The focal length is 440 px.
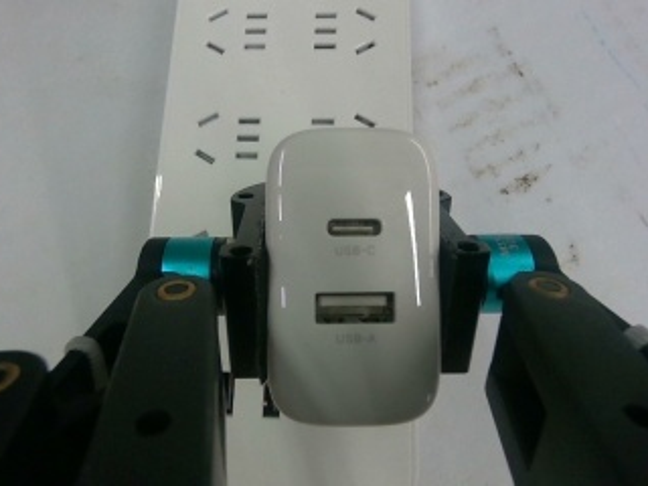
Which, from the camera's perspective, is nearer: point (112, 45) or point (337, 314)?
point (337, 314)

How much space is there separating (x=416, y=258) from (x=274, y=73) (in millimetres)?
95

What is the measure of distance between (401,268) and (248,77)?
0.322 ft

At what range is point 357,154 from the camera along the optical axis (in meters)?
0.094

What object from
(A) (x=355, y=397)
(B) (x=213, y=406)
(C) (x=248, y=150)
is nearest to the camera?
(B) (x=213, y=406)

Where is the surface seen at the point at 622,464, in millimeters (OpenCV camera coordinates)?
(30, 23, 46)

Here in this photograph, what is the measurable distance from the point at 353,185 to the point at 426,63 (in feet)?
0.391

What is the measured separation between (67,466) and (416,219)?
7.3 cm

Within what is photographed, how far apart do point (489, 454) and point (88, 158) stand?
190 mm

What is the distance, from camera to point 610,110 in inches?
7.17

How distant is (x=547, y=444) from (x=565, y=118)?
0.157m

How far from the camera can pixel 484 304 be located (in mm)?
91

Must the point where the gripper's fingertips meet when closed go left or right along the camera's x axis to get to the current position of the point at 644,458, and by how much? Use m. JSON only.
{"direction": "right", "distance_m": 0.030}

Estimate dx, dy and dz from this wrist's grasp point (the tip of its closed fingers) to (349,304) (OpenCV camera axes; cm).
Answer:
(0.2, 0.6, -2.4)

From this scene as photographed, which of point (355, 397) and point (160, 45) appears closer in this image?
point (355, 397)

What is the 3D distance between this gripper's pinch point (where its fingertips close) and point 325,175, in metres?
0.029

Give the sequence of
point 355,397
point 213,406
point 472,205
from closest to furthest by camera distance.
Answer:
point 213,406
point 355,397
point 472,205

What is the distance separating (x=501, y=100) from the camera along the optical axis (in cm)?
18.3

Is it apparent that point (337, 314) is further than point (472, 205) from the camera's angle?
No

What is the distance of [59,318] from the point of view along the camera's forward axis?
164 millimetres

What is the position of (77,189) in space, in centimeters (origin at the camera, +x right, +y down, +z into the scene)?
(-10.1, -2.2, 17.5)

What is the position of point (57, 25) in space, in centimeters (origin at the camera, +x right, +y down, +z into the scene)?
(-12.1, -9.9, 19.2)

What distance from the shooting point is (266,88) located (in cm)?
15.2

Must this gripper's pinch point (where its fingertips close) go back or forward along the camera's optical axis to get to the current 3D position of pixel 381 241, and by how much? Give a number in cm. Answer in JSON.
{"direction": "back", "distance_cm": 2.2}

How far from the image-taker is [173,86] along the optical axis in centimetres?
15.2

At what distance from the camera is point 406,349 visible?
89mm

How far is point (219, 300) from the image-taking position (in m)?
0.087
